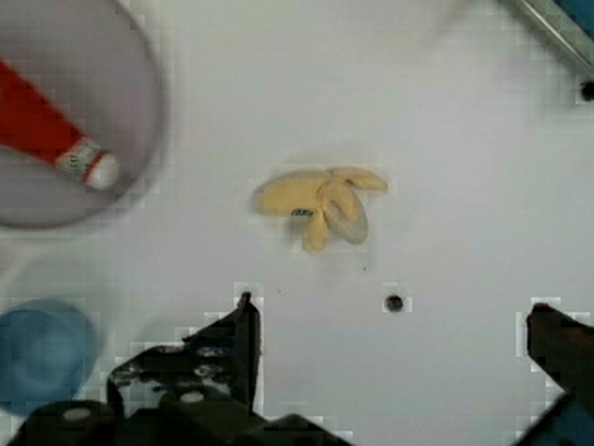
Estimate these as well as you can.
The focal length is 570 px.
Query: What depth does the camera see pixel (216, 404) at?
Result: It's 10.0 cm away.
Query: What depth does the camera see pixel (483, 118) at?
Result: It's 55.4 cm away.
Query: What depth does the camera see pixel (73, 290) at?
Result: It's 53.6 cm away.
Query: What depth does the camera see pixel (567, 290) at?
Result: It's 55.4 cm away.
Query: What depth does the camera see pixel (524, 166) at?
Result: It's 56.0 cm away.
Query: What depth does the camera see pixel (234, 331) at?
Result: It's 13.4 cm away.
